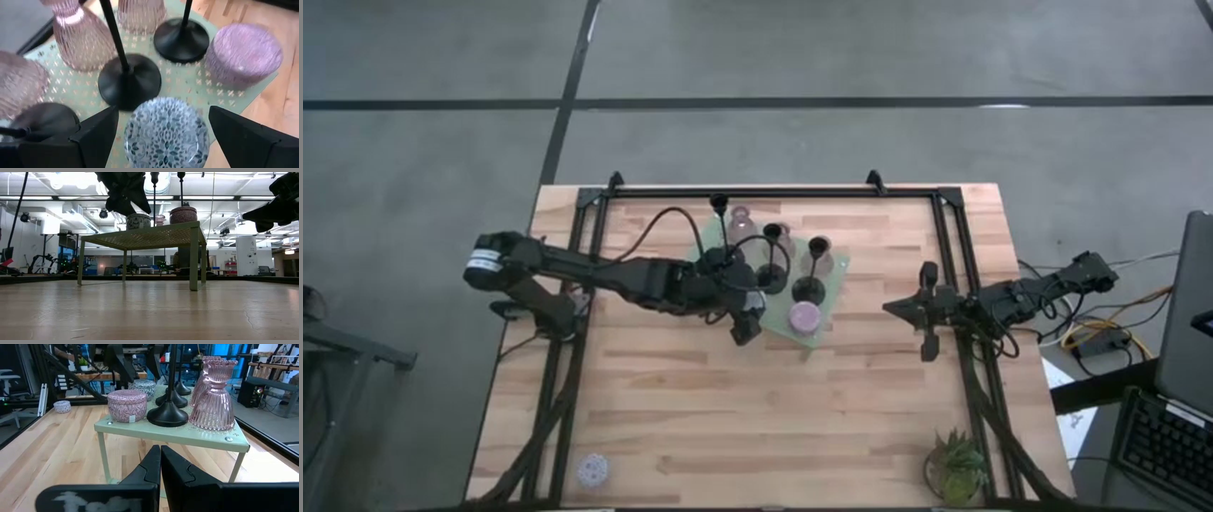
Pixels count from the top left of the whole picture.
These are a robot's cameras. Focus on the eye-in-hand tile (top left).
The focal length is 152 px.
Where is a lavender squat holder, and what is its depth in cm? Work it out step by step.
Pixel: (243, 53)
Edge pixels: (227, 25), (256, 83)
Size in pixels = sqrt((256 - 227)^2 + (83 - 25)^2) = 65 px
True size ≈ 6.4 cm
Distance from the camera = focal length * true size / size in pixels = 152 * 6.4 / 65 = 15.0 cm
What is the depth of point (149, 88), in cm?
15.8
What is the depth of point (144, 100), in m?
0.155
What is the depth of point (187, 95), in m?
0.163
